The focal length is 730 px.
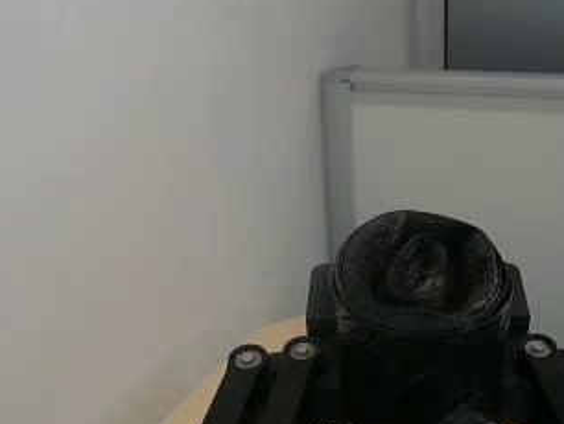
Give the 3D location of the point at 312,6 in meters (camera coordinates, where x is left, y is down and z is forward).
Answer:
(-0.031, -0.198, 0.706)

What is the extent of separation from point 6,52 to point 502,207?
18.53 inches

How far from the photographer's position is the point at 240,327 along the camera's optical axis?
2.176 ft

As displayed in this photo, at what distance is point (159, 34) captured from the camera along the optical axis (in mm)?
504

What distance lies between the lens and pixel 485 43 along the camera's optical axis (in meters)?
1.000

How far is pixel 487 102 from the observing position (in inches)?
26.46

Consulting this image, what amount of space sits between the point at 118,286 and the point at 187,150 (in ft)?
0.367

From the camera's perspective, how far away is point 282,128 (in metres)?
0.683

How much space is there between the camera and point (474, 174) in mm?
697

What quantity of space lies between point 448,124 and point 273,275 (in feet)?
0.734

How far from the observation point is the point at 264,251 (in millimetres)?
682

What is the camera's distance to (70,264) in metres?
0.473

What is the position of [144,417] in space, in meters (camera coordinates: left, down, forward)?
(0.102, 0.155, 0.563)

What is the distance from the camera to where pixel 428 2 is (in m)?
0.981

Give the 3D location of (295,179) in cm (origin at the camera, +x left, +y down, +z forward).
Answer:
(-1.5, -3.2, 72.4)

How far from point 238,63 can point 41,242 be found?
228mm
